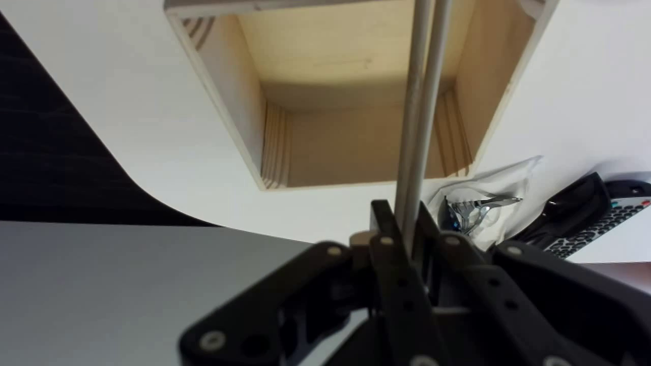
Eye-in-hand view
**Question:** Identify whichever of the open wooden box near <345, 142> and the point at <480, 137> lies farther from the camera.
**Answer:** The open wooden box near <345, 142>.

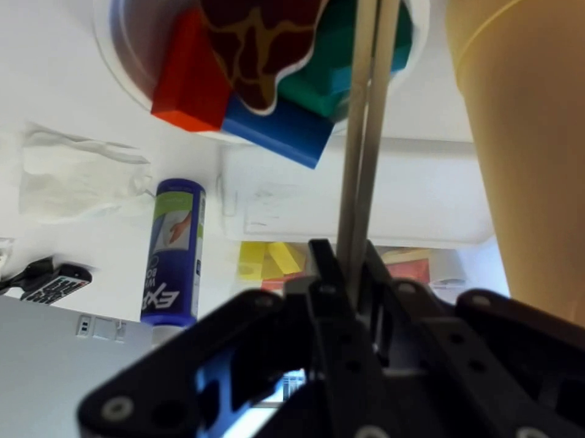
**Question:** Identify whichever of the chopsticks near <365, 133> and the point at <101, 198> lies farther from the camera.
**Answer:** The point at <101, 198>.

